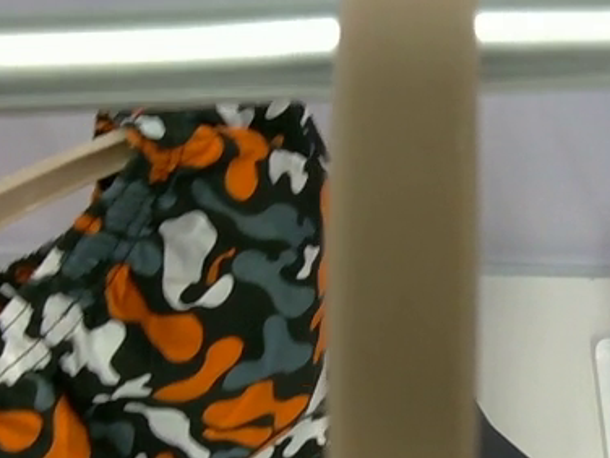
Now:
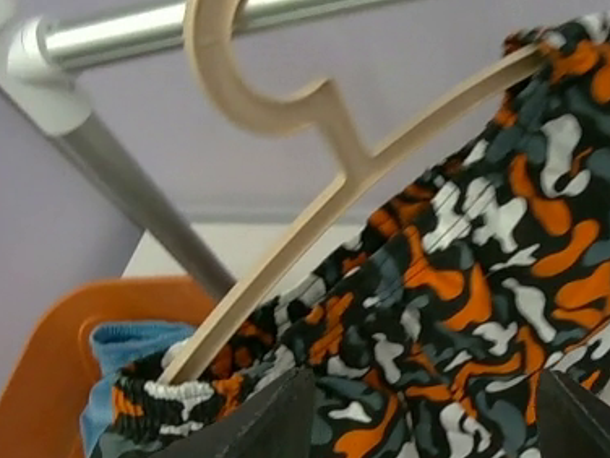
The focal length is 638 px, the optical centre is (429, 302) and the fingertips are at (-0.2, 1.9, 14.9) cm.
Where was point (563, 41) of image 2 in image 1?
[162, 129]
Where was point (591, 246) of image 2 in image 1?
[232, 368]
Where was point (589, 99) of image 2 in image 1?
[222, 195]
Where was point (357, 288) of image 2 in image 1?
out of view
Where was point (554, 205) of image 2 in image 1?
[178, 322]
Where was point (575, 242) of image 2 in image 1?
[209, 366]
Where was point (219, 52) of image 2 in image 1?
out of view
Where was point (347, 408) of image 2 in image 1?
out of view
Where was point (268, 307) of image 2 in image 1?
out of view
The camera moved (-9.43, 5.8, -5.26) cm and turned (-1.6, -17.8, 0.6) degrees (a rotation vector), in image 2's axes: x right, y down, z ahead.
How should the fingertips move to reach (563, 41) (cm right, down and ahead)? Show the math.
In image 1: (162, 129)
Lens distortion: small
With the camera's turn undone = (162, 129) rotated by (1.6, 17.8, -0.6) degrees = (371, 125)
Disparity in x = 371 − 563 = -192 px
Pixels from centre = 371 − 429 = -58 px
Depth = (focal length × move right − pixels from centre × move ahead) ÷ disparity = (638 × (-9.43) − (-58) × (-5.26)) ÷ (-192) = (-6016.34 − 305.08) ÷ (-192) = -6321.42 ÷ (-192) = 32.9 cm
Right of the camera ≈ 7.0 cm
Down from the camera ≈ -13.6 cm
Offset = (right, down, depth) − fingertips = (7.0, -13.6, 32.9) − (-0.2, 1.9, 14.9) = (7.2, -15.5, 18.0) cm
Is that point where the fingertips would close? no
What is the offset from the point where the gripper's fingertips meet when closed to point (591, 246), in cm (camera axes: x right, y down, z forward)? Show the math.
In image 1: (232, 368)
Lens distortion: small
With the camera's turn undone = (232, 368) rotated by (1.6, 17.8, -0.6) degrees = (437, 348)
Disparity in x = 437 − 591 = -154 px
Pixels from centre = 437 − 429 = 8 px
Depth = (focal length × move right − pixels from centre × move ahead) ÷ disparity = (638 × (-9.43) − 8 × (-5.26)) ÷ (-154) = (-6016.34 − (-42.08)) ÷ (-154) = -5974.26 ÷ (-154) = 38.8 cm
Right of the camera = (x − centre x) × depth ÷ focal length = (591 − 429) × 38.8 ÷ 638 = 9.9 cm
Down from the camera = (y − centre y) × depth ÷ focal length = (246 − 302) × 38.8 ÷ 638 = -3.4 cm
Offset = (right, down, depth) − fingertips = (9.9, -3.4, 38.8) − (-0.2, 1.9, 14.9) = (10.1, -5.3, 23.9) cm
Is that point where the fingertips would close? no
